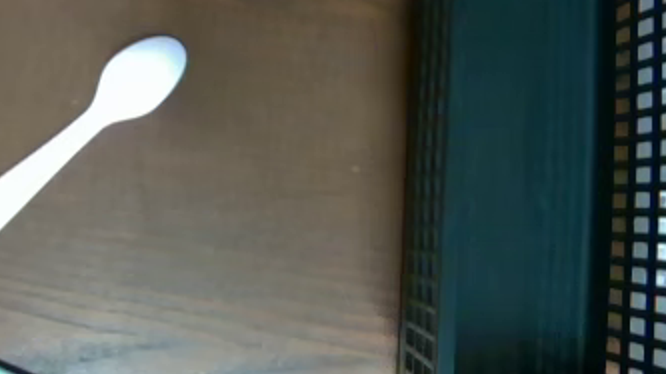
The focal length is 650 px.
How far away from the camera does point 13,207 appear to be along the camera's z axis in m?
0.308

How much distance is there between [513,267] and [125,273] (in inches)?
8.09

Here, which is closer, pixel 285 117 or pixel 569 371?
pixel 285 117

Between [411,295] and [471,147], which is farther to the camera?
[471,147]

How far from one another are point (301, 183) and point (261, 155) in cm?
2.6

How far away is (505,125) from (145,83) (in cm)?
19.3

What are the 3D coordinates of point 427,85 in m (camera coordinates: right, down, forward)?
(0.045, -0.051, 0.336)

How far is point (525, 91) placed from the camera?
373mm

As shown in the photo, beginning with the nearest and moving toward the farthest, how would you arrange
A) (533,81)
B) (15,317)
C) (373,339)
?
(15,317) < (373,339) < (533,81)

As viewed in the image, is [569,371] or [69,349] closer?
[69,349]

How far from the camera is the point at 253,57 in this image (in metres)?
0.342

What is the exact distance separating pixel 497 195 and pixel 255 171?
0.130 m

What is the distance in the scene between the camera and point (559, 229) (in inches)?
14.74

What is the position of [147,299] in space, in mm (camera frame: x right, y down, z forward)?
(-96, 58, 324)

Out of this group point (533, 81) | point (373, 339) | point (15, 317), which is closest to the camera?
point (15, 317)

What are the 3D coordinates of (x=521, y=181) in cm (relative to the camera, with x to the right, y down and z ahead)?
(9.8, -0.3, 37.1)

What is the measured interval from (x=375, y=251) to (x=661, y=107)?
0.151 m

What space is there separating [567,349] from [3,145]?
316 millimetres

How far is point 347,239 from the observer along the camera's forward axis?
0.350 metres

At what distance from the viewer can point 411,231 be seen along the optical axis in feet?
1.136

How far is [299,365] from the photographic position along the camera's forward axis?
34.1cm

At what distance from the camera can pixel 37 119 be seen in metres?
0.314

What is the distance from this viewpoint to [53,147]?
314mm
